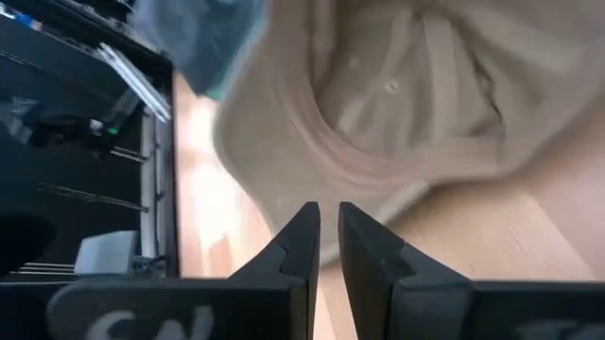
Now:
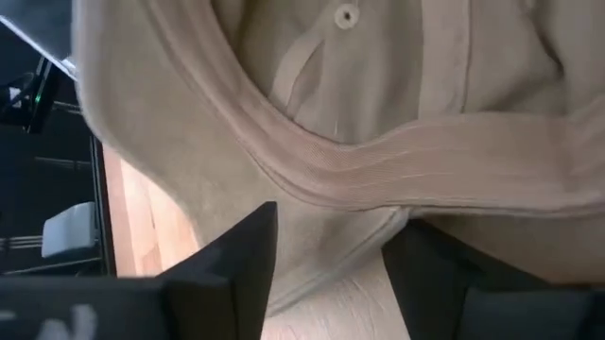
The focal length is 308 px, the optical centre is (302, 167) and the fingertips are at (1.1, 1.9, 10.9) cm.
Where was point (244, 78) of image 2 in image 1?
[321, 120]
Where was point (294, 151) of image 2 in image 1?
[353, 163]
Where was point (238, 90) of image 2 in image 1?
[317, 126]
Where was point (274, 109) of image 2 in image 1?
[340, 139]
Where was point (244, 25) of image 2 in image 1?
[324, 84]
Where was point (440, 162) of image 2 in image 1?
[440, 160]
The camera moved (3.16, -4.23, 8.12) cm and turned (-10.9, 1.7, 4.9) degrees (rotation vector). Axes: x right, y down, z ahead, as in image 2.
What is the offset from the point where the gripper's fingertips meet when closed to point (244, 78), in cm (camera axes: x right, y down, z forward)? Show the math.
Match in image 1: (321, 120)
Lens distortion: small
Corrected for the turn = (321, 120) rotated by (10.9, -1.7, -4.9) degrees = (306, 56)
Shift in x = 306 - 244 = 62 px
Pixels from centre = 306 - 302 = 4 px
Depth = (focal length * move right - pixels from centre * move ahead) / shift = (308 * 3.16 - 4 * 8.12) / 62 = (973.28 - 32.48) / 62 = 940.8 / 62 = 15.2 cm
Right of the camera = (x - centre x) * depth / focal length = (244 - 302) * 15.2 / 308 = -2.9 cm
Down from the camera = (y - centre y) * depth / focal length = (78 - 167) * 15.2 / 308 = -4.4 cm
Offset = (right, down, depth) - fingertips = (-2.9, -4.4, 15.2) - (1.1, 1.9, 10.9) = (-4.0, -6.3, 4.3) cm
Between the fingers? no
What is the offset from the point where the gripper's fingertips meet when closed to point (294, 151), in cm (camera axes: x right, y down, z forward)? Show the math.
Match in image 1: (353, 163)
Lens distortion: small
Corrected for the turn = (353, 163) rotated by (10.9, -1.7, -4.9) degrees = (342, 100)
Shift in y = 100 - 151 = -51 px
Pixels from centre = 100 - 167 = -67 px
Depth = (focal length * move down - pixels from centre * move ahead) / shift = (308 * (-4.23) - (-67) * 8.12) / (-51) = (-1302.84 - (-544.04)) / (-51) = -758.8 / (-51) = 14.9 cm
Right of the camera = (x - centre x) * depth / focal length = (294 - 302) * 14.9 / 308 = -0.4 cm
Down from the camera = (y - centre y) * depth / focal length = (151 - 167) * 14.9 / 308 = -0.8 cm
Offset = (right, down, depth) - fingertips = (-0.4, -0.8, 14.9) - (1.1, 1.9, 10.9) = (-1.5, -2.7, 4.0) cm
Between the fingers? no
